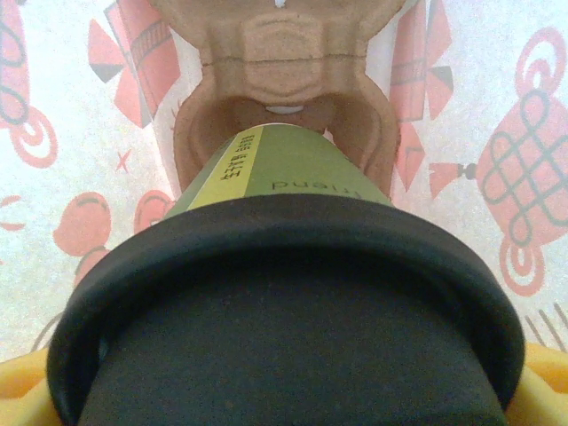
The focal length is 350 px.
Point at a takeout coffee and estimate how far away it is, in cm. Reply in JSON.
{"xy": [284, 328], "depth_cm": 4.7}
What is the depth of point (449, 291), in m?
0.061
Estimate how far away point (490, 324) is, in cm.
6.3
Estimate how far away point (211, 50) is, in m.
0.162
